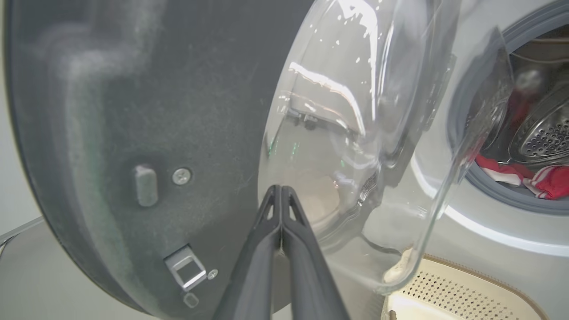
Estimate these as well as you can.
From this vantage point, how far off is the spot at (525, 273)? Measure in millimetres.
384
